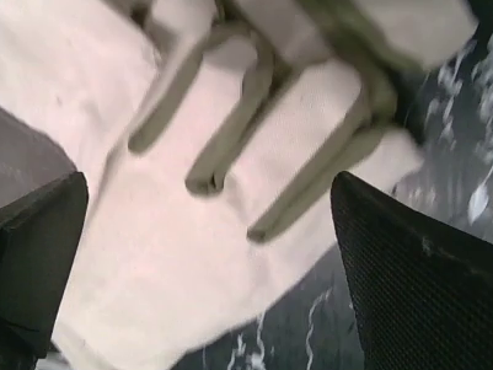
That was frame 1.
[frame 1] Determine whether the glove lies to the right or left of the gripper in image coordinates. left
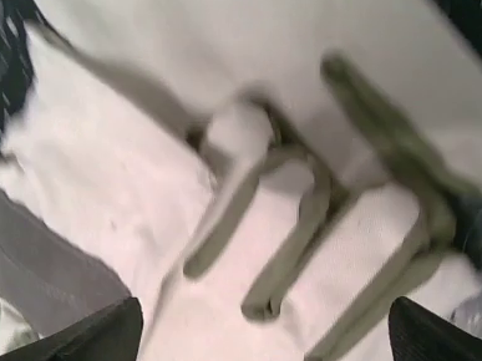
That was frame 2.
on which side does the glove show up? left
